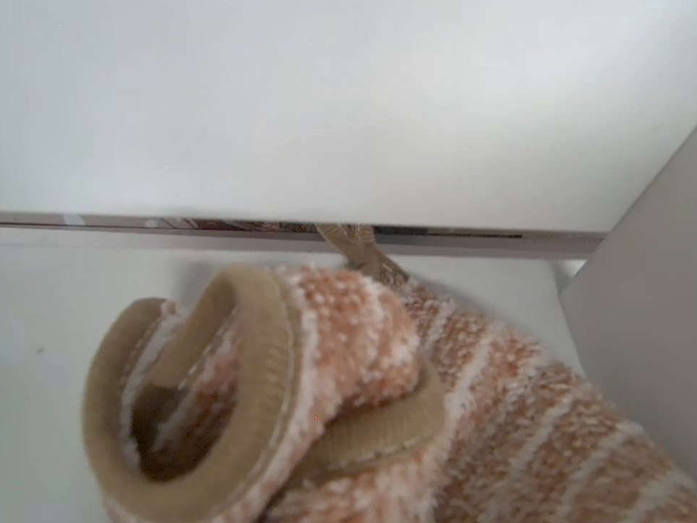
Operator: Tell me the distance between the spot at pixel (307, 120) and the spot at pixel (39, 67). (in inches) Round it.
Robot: My estimate is 2 inches.
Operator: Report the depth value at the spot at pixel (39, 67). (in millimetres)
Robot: Around 85 millimetres.
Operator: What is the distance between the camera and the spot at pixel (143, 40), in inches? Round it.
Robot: Looks like 3 inches.
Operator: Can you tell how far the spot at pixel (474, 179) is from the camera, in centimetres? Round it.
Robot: 12 centimetres, roughly.
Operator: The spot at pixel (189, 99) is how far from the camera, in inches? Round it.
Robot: Around 4 inches.
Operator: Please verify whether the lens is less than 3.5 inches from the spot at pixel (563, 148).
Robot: No
